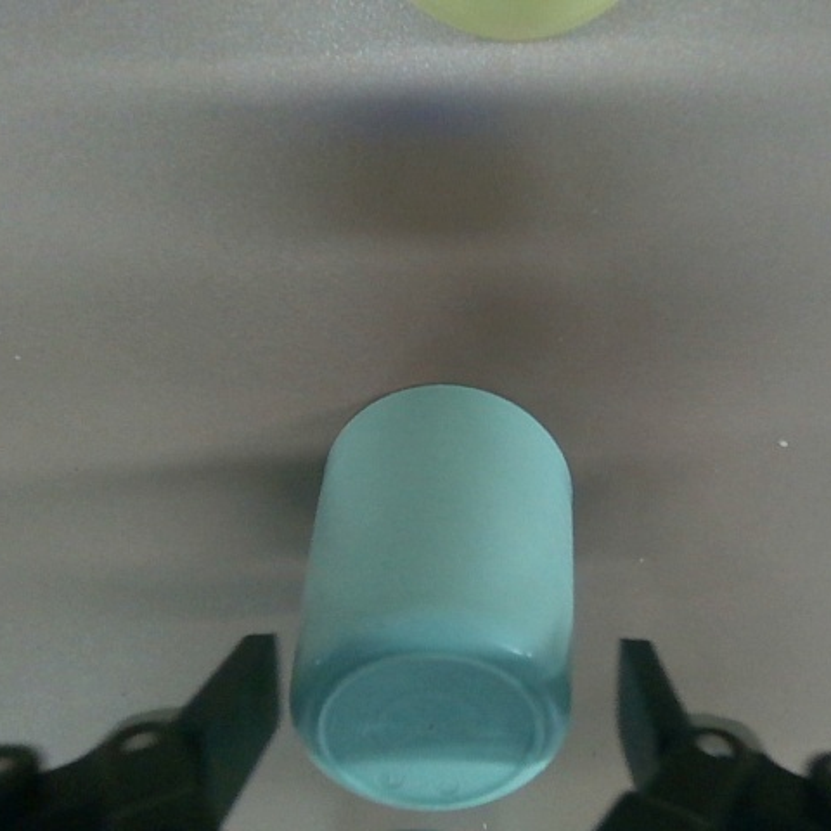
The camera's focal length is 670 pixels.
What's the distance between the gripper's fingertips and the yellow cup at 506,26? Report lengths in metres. Around 0.148 m, I'd say.
